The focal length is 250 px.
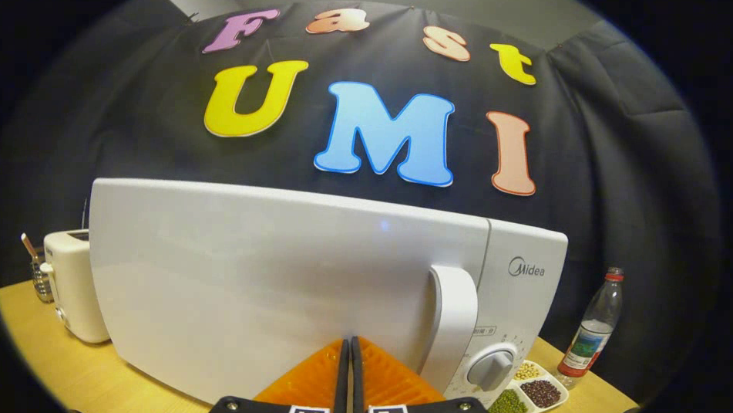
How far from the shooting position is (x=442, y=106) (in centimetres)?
63.1

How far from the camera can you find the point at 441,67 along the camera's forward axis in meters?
0.660

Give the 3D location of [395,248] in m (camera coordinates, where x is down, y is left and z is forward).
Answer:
(0.023, -0.015, 0.122)

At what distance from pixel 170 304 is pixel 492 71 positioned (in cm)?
101.7

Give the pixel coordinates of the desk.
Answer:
(85, 370)

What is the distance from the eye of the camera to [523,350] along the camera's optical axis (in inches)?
4.69

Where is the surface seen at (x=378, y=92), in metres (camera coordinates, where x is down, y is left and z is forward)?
(-0.360, -0.034, 0.627)

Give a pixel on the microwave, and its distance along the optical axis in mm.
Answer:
[287,292], 120 mm

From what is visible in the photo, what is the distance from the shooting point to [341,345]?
11.6 centimetres

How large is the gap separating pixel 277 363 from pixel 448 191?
564mm

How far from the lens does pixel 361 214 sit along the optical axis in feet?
0.400

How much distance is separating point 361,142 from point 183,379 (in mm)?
608

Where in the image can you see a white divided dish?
[539,393]

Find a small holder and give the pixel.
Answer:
(39,274)

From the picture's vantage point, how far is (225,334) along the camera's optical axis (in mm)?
119

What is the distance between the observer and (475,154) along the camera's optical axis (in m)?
0.616

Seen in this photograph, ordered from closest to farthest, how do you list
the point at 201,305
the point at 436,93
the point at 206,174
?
the point at 201,305
the point at 206,174
the point at 436,93

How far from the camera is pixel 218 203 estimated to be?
4.70 inches

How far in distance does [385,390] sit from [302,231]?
93mm

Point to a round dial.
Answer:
(492, 367)

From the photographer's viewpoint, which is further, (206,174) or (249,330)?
(206,174)

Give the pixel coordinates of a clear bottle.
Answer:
[595,326]

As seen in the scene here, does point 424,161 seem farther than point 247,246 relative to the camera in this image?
Yes
